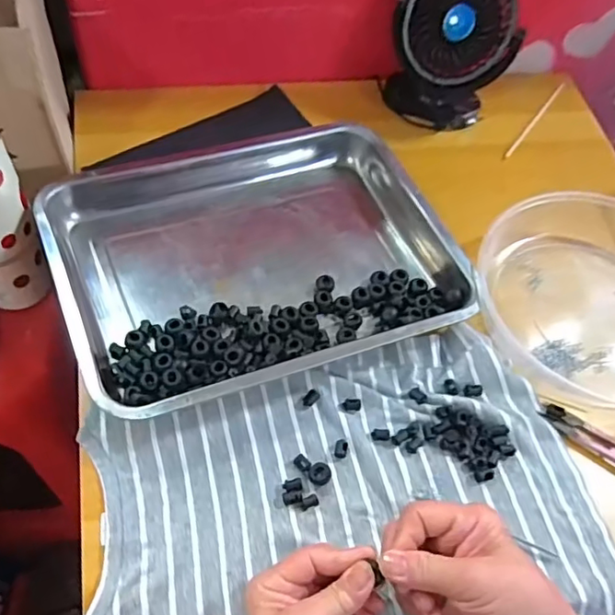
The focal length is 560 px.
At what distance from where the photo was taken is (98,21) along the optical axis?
59.9 centimetres

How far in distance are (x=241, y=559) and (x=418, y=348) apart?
0.773ft

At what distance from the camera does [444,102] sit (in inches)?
27.16

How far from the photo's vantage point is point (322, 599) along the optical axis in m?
0.318

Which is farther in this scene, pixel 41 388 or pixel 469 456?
pixel 41 388

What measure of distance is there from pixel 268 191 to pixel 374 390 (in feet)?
0.782

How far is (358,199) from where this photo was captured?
613 mm

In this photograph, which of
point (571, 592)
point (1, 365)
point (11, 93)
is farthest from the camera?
point (1, 365)

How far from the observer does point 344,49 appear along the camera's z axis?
0.709 meters

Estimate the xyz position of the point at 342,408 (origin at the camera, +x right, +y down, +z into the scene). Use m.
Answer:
(0.027, 0.087, 0.462)

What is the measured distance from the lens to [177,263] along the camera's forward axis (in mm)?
529

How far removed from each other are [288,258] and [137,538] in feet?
0.944

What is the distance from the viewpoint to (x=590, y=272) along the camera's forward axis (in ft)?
1.904

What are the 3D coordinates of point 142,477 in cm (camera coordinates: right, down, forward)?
(-12.8, 13.3, 41.0)

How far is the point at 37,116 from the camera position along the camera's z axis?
0.518m

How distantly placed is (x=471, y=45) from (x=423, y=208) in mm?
198

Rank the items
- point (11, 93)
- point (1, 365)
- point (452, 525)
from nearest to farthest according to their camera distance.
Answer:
point (452, 525), point (11, 93), point (1, 365)

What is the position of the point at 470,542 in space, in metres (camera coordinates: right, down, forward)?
(0.100, 0.147, 0.338)

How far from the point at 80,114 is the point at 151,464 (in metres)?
0.407

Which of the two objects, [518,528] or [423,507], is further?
[518,528]

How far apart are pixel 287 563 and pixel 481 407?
0.708 feet

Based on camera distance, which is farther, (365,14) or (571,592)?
(365,14)

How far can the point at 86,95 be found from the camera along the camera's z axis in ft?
2.117
